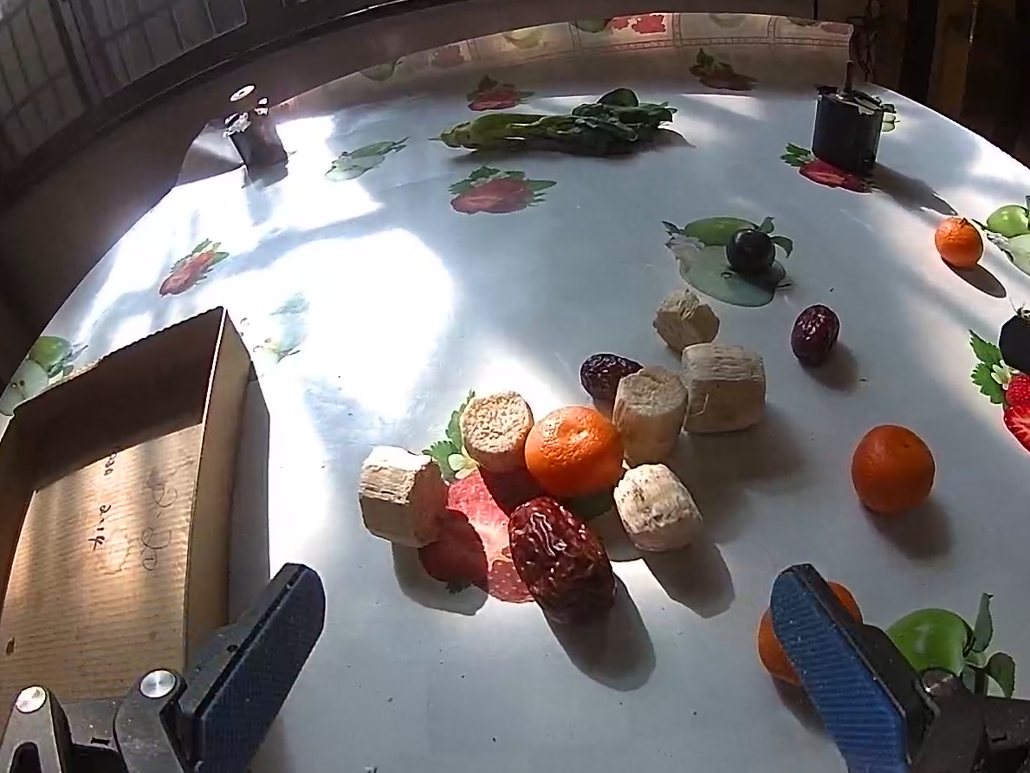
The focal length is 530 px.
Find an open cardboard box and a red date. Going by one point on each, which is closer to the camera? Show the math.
Open cardboard box: at (110, 514), depth ~ 19.7 cm
Red date: at (560, 557), depth ~ 14.8 cm
Comparison: 14.8 < 19.7
Closer: red date
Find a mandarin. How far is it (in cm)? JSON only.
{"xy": [573, 449], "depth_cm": 17.1}
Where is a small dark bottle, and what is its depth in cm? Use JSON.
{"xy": [253, 133], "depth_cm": 48.9}
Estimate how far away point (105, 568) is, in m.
0.18
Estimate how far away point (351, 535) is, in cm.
18.6
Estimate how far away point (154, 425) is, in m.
0.24
